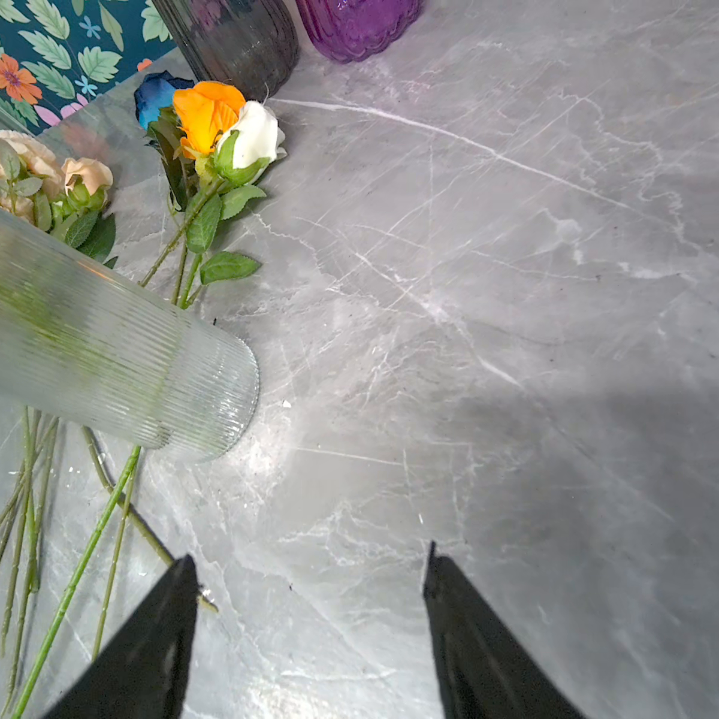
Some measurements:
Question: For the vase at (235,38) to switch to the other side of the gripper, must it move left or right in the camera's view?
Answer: Right.

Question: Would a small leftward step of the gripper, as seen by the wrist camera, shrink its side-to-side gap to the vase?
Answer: Yes.

